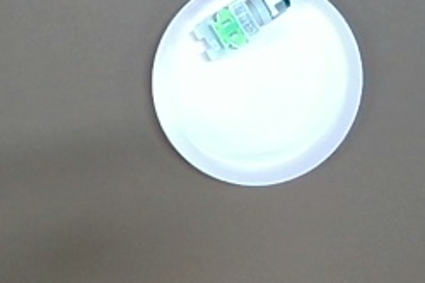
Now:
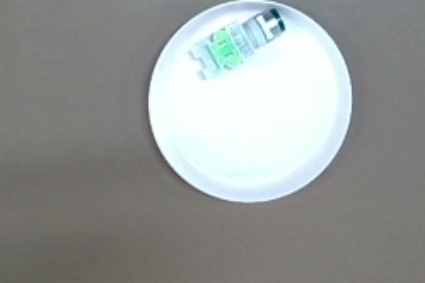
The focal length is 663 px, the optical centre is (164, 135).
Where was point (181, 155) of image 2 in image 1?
[188, 140]
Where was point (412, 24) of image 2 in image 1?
out of view
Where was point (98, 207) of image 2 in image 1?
[104, 197]
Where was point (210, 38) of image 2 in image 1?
[213, 17]
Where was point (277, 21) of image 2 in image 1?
out of view
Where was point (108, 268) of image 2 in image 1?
[118, 260]
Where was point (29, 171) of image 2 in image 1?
[32, 164]
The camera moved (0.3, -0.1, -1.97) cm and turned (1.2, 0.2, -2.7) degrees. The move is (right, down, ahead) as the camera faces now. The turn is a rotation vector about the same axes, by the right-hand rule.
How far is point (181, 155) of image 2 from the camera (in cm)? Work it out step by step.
Match in image 1: (188, 140)
Lens distortion: small
Corrected for the turn = (188, 140) rotated by (-1.2, -0.2, 2.7) degrees = (185, 155)
Disparity in x = 185 - 181 = 4 px, too small to triangulate
Depth ≈ 61.7 cm
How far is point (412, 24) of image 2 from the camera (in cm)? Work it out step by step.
Match in image 1: out of view, so can't triangulate
Depth ≈ 61.2 cm
